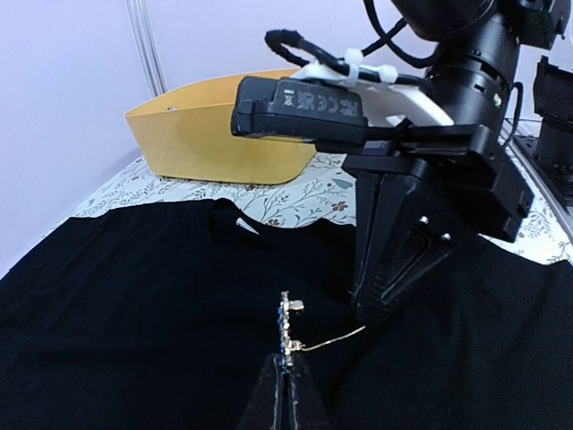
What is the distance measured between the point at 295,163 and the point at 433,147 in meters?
0.26

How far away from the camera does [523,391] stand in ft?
0.41

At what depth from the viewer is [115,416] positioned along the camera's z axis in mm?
157

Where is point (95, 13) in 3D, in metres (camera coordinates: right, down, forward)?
(-0.393, -0.411, 0.460)

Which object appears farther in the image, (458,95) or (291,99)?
(458,95)

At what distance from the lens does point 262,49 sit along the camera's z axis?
564mm

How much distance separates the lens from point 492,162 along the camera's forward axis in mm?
103

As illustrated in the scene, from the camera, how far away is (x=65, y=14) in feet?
1.30

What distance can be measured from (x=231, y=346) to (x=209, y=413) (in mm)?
53

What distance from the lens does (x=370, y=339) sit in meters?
0.19

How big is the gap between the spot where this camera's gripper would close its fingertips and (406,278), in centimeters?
9.3

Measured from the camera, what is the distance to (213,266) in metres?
0.28

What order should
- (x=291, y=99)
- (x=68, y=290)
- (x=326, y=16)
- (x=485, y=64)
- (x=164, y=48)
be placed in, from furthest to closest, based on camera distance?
(x=164, y=48) > (x=326, y=16) > (x=68, y=290) > (x=485, y=64) > (x=291, y=99)

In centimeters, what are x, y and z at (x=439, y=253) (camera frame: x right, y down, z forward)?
(8.5, 2.3, 15.2)

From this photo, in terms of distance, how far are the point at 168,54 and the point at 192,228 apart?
1.709 feet

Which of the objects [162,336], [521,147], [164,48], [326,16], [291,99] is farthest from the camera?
[164,48]

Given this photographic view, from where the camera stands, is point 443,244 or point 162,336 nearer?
point 443,244

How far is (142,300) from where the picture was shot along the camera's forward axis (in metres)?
0.25

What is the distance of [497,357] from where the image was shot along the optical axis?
0.15 metres

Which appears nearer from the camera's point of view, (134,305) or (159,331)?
(159,331)

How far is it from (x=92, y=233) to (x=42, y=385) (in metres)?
0.23

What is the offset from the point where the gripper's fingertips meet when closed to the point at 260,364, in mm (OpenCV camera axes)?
(-16, 51, 94)

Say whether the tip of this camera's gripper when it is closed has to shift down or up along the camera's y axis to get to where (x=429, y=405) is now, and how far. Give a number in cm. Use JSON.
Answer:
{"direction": "down", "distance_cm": 6.2}

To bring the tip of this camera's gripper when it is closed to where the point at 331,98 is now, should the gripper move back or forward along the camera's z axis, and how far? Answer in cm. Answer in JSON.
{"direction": "forward", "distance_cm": 1.9}

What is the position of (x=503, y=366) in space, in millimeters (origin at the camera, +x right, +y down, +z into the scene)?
(142, 101, 145)

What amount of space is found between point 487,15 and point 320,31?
0.47 metres

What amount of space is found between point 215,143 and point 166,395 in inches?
11.20
